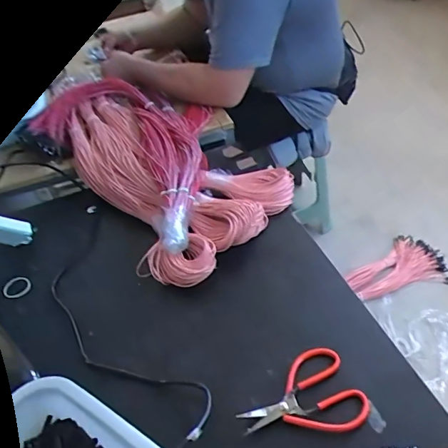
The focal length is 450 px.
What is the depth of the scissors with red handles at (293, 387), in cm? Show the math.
Edge pixels: (236, 415), (369, 415)
Actual size ≈ 16.9 cm
Size in pixels = 369 - 236 = 133 px
Depth = focal length × actual size / size in pixels = 450 × 16.9 / 133 = 57.2 cm
